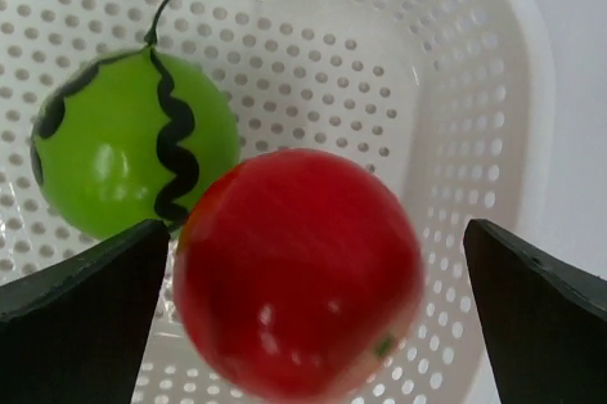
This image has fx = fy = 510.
you're the gripper. is the white perforated basket at (495, 80) less than 30 centimeters from your fingertips? Answer in JSON.
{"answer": true}
With 2 centimeters more along my pointing direction, would I still be short of the green ball at (129, 142)? Answer in JSON.
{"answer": true}
Need the left-right offset of the green ball at (129, 142) wrt the fingertips. Measure in centimeters. Answer in JSON. Use signs: + is right.
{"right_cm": -6.8}
